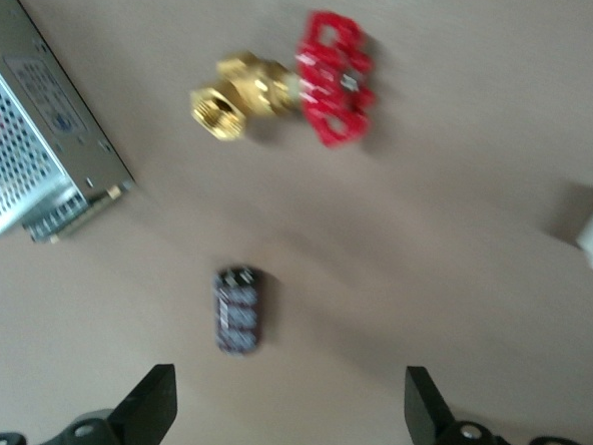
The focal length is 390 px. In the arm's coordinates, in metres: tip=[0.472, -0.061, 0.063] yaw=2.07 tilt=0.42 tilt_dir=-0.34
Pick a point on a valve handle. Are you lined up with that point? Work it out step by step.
Valve handle: at (335, 67)
Where the gripper would land: (335, 303)
Offset right in the picture ≈ 0.013 m
Offset up in the picture ≈ 0.124 m
Picture right, in the arm's axes = (cos(yaw), sin(yaw)) = (cos(2.07), sin(2.07)) = (-0.479, 0.878)
Picture up, in the arm's axes = (-sin(yaw), cos(yaw)) = (-0.878, -0.479)
Move = offset right * picture right + offset up * picture up = 0.013 * (-0.479, 0.878) + 0.124 * (-0.878, -0.479) = (-0.115, -0.048) m
New position = tip + move = (0.472, -0.061) + (-0.115, -0.048) = (0.357, -0.109) m
Distance to move = sqrt((-0.115)^2 + (-0.048)^2) = 0.125 m
Lined up (within 0.02 m)? 0.125 >= 0.02, so no
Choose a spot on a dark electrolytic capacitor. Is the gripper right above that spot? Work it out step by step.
Dark electrolytic capacitor: at (236, 285)
Where the gripper would land: (335, 303)
Offset right in the picture ≈ -0.052 m
Offset up in the picture ≈ 0.015 m
Picture right, in the arm's axes = (cos(yaw), sin(yaw)) = (cos(2.07), sin(2.07)) = (-0.479, 0.878)
Picture up, in the arm's axes = (-sin(yaw), cos(yaw)) = (-0.878, -0.479)
Move = offset right * picture right + offset up * picture up = -0.052 * (-0.479, 0.878) + 0.015 * (-0.878, -0.479) = (0.012, -0.053) m
New position = tip + move = (0.472, -0.061) + (0.012, -0.053) = (0.484, -0.114) m
Distance to move = sqrt(0.012^2 + (-0.053)^2) = 0.054 m
Lined up (within 0.02 m)? 0.054 >= 0.02, so no
